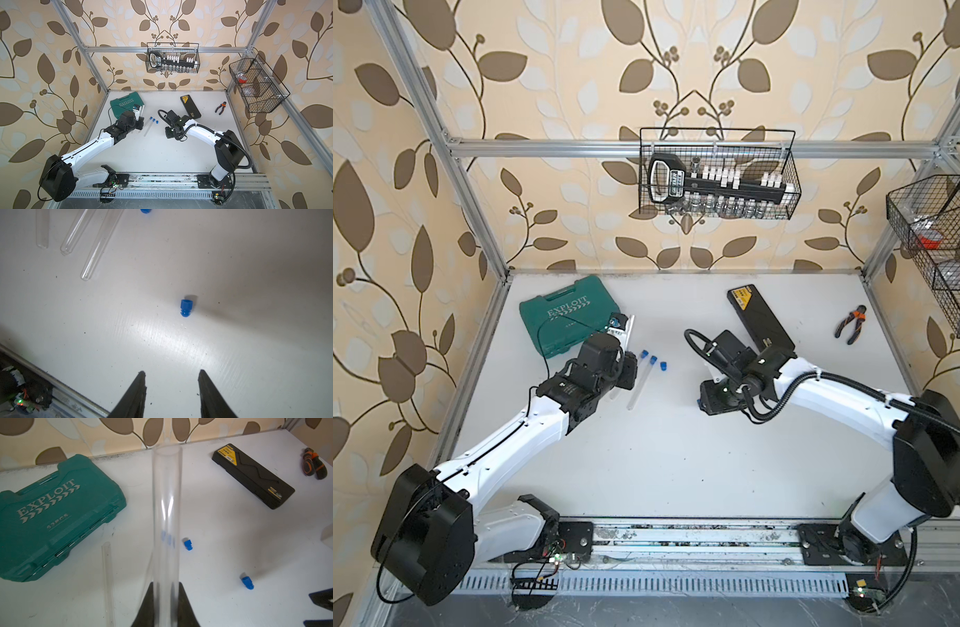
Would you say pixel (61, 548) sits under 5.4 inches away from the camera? No
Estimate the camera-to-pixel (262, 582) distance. In camera coordinates, pixel (262, 582) has a depth of 9.7 inches.
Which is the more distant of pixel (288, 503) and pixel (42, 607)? Depth comparison of pixel (288, 503) and pixel (42, 607): the farther is pixel (288, 503).
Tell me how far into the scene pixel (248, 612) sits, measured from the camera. Pixel (248, 612) has a depth from the camera of 8.7 inches.
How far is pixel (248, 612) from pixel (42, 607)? Measured point to point, pixel (248, 612) and pixel (42, 607) are 15.1 inches apart.
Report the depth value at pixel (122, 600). Looking through the camera, pixel (122, 600) is about 8.7 inches away.
